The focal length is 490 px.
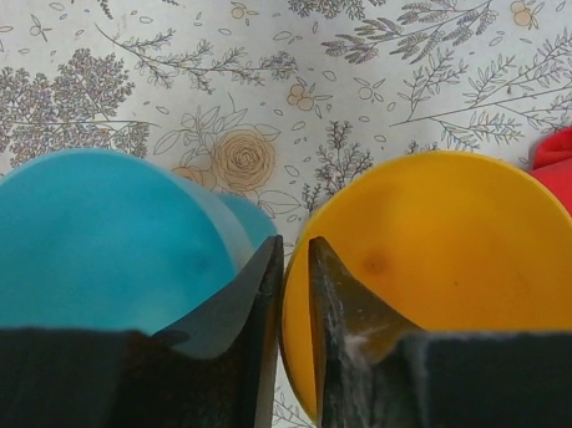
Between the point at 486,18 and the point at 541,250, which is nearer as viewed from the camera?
the point at 541,250

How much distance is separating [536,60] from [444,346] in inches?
12.07

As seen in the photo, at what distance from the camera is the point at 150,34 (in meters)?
0.304

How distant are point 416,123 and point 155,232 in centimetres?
16.7

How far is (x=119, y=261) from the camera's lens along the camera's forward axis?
0.208 meters

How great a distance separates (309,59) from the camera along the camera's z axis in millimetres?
296

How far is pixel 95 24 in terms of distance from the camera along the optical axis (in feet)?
1.006

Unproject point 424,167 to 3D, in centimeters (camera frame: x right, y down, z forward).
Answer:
(4.6, -1.6, 16.0)

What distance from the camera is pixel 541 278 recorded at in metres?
0.159

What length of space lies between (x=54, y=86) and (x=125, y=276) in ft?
0.542

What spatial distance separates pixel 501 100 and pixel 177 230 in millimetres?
205

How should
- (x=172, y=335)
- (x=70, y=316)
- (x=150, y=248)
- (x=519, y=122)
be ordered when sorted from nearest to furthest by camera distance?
(x=172, y=335) → (x=70, y=316) → (x=150, y=248) → (x=519, y=122)

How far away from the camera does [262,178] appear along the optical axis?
0.297m

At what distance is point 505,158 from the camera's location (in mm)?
287

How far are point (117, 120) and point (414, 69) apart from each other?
0.612 ft

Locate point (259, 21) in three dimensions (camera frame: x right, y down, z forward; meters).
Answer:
(-0.016, -0.120, 0.298)

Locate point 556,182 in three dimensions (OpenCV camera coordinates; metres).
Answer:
(0.148, -0.017, 0.262)

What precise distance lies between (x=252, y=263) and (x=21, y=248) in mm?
85

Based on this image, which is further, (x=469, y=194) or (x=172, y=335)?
(x=469, y=194)

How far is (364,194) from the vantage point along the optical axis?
0.541ft

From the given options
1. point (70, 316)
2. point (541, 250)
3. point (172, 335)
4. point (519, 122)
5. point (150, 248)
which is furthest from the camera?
point (519, 122)

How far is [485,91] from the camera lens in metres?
0.288

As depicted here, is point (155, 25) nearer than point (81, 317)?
No
